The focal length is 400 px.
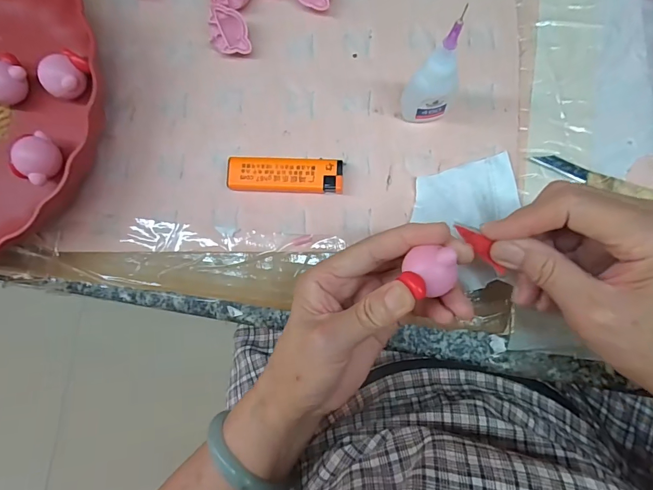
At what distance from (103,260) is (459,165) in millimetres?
265

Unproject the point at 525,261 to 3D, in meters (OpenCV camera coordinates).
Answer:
(0.104, 0.009, 0.211)

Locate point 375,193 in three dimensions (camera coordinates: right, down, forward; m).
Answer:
(0.034, -0.036, 0.281)

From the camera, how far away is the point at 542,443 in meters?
0.261

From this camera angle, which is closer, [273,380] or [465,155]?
[273,380]

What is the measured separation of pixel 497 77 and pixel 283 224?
0.184 metres

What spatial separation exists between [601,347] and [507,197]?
0.379ft

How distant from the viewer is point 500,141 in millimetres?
280

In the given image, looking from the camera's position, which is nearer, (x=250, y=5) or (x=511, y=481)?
(x=511, y=481)

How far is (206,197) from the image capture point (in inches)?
11.36

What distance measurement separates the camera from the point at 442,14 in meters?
0.292

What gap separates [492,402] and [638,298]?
0.460 feet

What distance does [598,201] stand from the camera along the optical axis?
183mm

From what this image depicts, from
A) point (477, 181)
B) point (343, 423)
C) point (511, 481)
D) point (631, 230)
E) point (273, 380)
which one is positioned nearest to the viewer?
point (631, 230)

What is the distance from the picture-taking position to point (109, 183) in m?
0.296

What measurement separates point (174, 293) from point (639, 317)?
274 millimetres

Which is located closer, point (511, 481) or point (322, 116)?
point (511, 481)

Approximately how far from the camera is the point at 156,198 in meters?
0.292

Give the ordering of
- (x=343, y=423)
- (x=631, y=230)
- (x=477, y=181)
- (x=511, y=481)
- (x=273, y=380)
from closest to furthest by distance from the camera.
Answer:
(x=631, y=230) → (x=511, y=481) → (x=273, y=380) → (x=477, y=181) → (x=343, y=423)

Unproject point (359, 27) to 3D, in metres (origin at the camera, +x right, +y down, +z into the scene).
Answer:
(0.024, -0.159, 0.293)

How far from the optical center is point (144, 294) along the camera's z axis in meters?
0.295

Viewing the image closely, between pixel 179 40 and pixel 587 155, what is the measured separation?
307 millimetres

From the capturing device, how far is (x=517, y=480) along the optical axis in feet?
0.663
